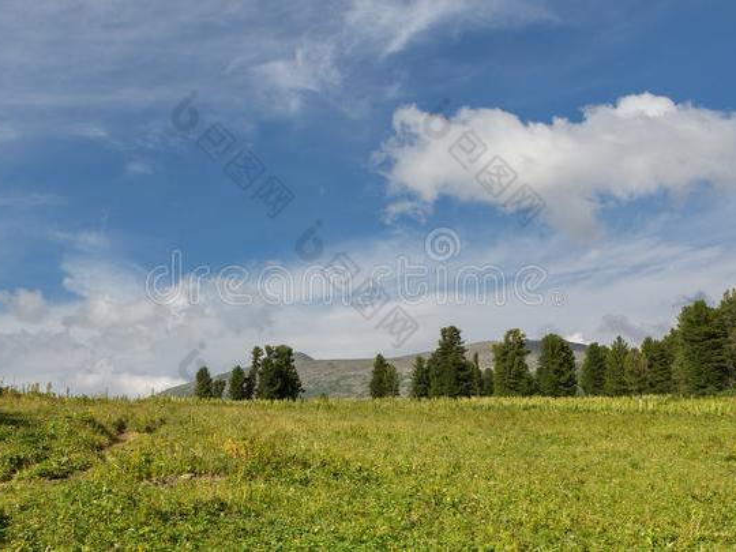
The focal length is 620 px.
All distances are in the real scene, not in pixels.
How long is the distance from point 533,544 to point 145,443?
18.5 m

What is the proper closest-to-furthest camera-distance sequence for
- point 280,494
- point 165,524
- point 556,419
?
point 165,524, point 280,494, point 556,419

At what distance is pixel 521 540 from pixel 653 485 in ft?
32.6

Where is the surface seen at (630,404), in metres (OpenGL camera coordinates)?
(25.49, -12.51, -60.57)

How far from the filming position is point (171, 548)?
1273cm

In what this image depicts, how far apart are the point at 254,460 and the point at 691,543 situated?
13591mm

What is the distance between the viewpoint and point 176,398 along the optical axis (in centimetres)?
6513

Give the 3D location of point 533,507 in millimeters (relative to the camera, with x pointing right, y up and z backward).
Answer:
(4796, -6734, -17993)

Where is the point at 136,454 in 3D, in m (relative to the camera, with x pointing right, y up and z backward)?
(-8.34, -6.46, -22.05)

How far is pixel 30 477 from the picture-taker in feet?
63.1

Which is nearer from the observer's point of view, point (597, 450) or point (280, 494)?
point (280, 494)

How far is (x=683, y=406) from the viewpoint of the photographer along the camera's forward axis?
5763 centimetres

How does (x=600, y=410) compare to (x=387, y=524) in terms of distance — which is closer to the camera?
(x=387, y=524)

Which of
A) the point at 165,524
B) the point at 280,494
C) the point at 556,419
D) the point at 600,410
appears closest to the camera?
the point at 165,524

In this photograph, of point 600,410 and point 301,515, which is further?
point 600,410

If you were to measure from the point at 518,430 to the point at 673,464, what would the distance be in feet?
44.8

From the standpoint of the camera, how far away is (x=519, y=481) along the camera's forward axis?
2169 cm

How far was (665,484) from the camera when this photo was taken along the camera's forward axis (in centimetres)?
2248

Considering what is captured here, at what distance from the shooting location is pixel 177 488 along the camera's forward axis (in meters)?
18.1

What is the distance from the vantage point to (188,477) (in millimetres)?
19997

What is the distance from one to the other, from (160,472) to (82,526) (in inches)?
276

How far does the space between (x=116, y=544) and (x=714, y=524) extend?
1577cm

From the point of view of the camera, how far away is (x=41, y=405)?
122 ft
